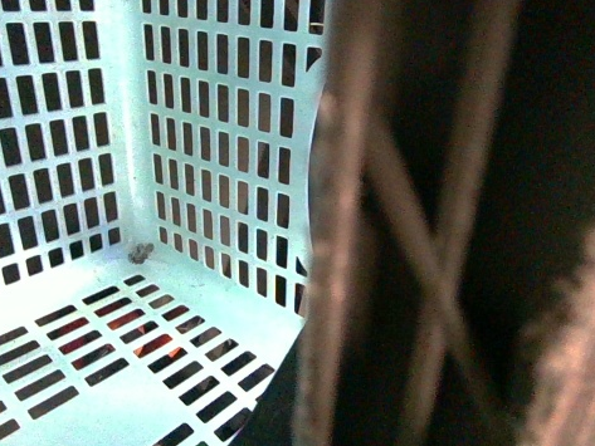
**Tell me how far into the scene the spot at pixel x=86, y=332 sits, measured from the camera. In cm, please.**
31.0

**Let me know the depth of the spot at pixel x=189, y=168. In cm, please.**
32.6

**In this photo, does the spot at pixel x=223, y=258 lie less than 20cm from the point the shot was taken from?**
No.

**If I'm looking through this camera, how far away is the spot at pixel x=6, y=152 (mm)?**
285

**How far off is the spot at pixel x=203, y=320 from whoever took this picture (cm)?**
31.7

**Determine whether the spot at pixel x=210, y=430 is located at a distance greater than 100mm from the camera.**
Yes.

